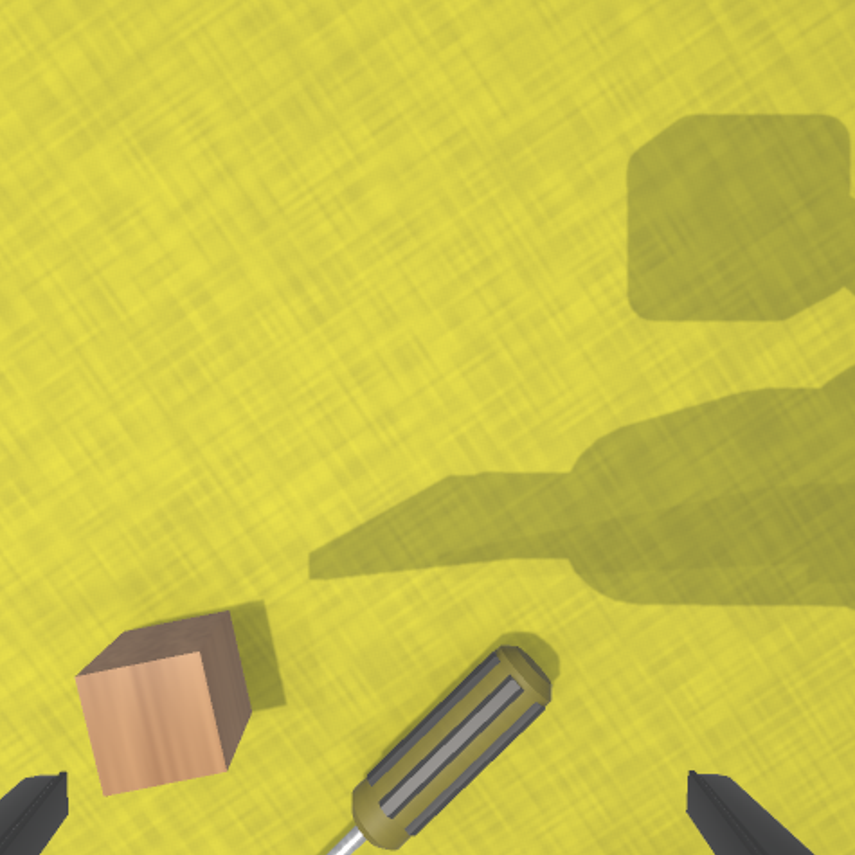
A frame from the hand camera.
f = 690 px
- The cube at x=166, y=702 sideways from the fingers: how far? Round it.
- 5 cm left.
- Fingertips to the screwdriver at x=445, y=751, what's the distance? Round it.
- 8 cm.
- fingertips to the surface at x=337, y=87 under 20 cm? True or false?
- True.
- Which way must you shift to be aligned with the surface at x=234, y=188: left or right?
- Left.
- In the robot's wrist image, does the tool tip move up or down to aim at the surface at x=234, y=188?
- Up.
